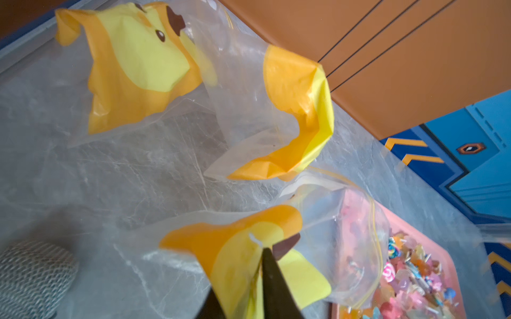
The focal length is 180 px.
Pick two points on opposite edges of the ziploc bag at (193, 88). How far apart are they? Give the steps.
True size ≈ 13.4 cm
Endpoints: (89, 88), (329, 90)
Size in pixels = √((329 − 89)² + (90 − 88)²) = 240 px
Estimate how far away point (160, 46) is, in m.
0.12
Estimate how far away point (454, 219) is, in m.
0.53
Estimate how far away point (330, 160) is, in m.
0.33
